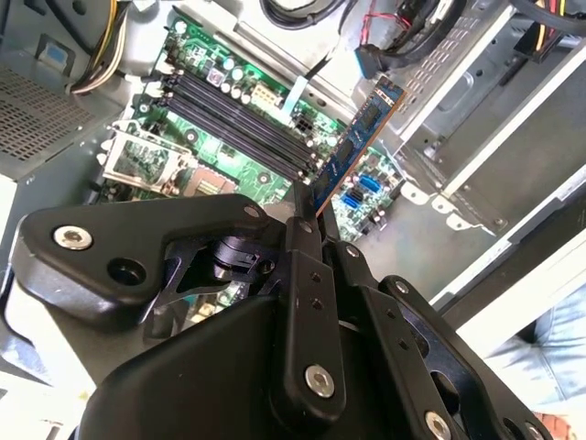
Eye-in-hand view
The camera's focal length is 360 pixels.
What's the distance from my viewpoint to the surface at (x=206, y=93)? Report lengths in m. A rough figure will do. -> Roughly 0.29 m
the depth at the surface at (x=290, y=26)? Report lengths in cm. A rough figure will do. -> Roughly 28 cm
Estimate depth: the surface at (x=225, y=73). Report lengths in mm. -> Roughly 292 mm
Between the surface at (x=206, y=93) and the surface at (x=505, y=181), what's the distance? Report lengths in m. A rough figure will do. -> Roughly 0.24 m
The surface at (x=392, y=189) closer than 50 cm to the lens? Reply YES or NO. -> YES
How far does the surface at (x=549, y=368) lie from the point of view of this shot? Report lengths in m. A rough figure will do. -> Roughly 0.90 m
